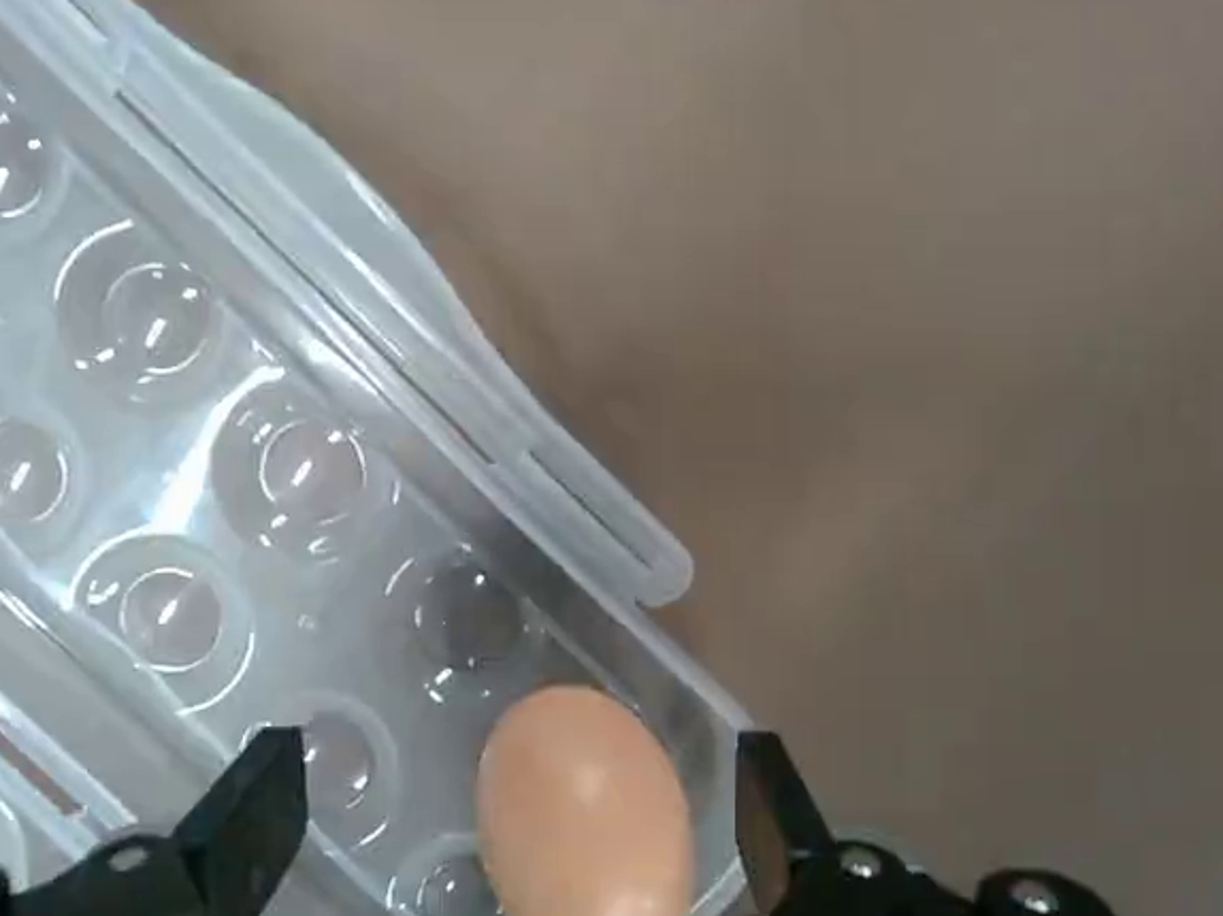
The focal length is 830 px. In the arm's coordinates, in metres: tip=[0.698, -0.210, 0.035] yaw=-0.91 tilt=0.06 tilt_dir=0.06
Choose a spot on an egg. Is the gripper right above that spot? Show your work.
Egg: at (586, 823)
Where the gripper would land: (525, 734)
Gap right in the picture ≈ 0.013 m
Gap up in the picture ≈ -0.015 m
Picture right, in the arm's axes = (cos(yaw), sin(yaw)) = (cos(-0.91), sin(-0.91)) = (0.614, -0.790)
Picture up, in the arm's axes = (-sin(yaw), cos(yaw)) = (0.790, 0.614)
Move = gap right × picture right + gap up × picture up = 0.013 × (0.614, -0.790) + (-0.015) × (0.790, 0.614) = (-0.004, -0.019) m
Target = tip + move = (0.698, -0.210) + (-0.004, -0.019) = (0.694, -0.229) m
Length of the move = √((-0.004)² + (-0.019)²) = 0.019 m
Lined up (within 0.02 m)? 0.019 < 0.02, so yes
